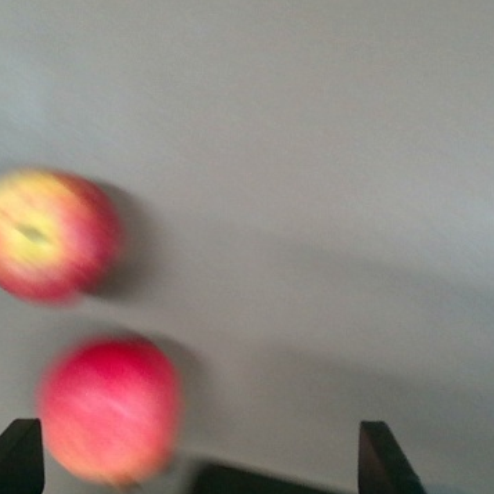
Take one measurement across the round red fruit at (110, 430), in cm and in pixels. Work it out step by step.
Real size ≈ 7.6 cm
Endpoints: (110, 338), (110, 483)
Apparent size = 483 − 338 = 145 px
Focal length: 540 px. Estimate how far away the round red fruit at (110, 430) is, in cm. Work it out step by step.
Depth = focal length × real size / apparent size = 540 × 7.6 / 145 = 28.3 cm
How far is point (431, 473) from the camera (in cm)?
33.8
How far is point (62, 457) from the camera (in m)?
0.280
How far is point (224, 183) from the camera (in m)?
0.322
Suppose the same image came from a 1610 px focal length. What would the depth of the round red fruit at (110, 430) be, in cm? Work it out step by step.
Depth = focal length × real size / apparent size = 1610 × 7.6 / 145 = 84.4 cm
